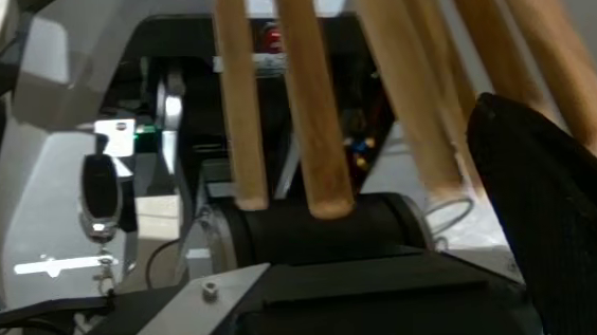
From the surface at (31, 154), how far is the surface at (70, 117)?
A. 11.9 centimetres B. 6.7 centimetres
B

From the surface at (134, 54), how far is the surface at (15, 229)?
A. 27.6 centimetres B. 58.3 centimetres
A

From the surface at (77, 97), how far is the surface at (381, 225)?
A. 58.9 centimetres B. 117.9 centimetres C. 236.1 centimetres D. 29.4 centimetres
D

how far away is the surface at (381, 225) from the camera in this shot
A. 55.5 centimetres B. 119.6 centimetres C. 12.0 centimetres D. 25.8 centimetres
A

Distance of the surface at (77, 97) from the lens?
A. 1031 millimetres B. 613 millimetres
B

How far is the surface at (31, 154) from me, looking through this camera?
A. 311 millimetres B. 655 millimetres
B

